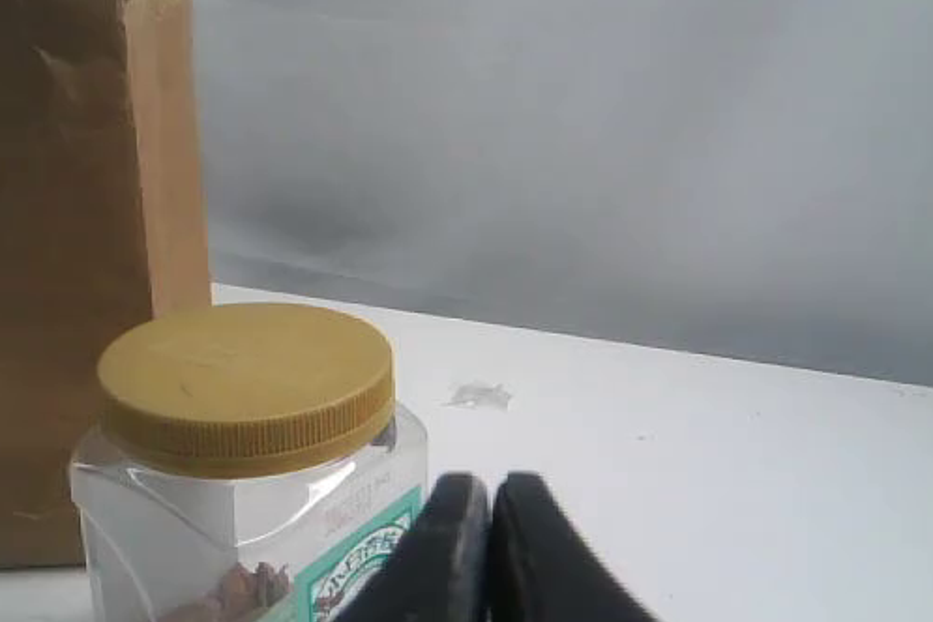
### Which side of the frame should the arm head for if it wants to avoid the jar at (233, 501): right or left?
right

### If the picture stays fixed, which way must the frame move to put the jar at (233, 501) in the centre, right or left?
left

